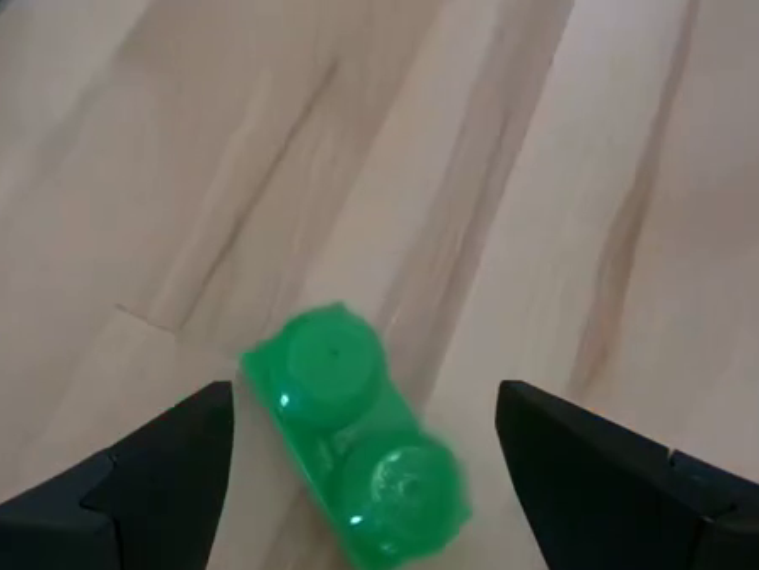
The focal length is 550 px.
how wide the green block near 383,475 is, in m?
0.03 m
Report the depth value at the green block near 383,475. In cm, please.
12 cm
